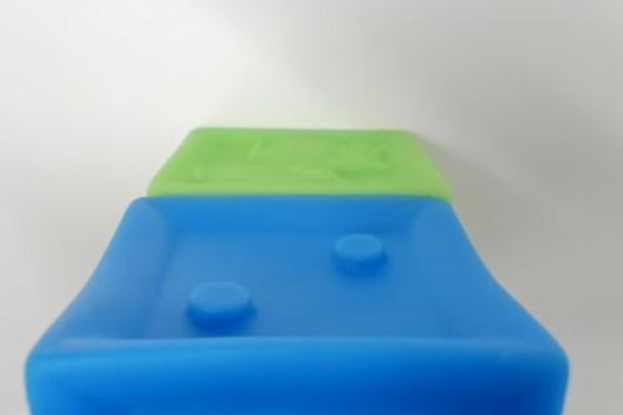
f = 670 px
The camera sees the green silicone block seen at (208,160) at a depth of 129 millimeters.
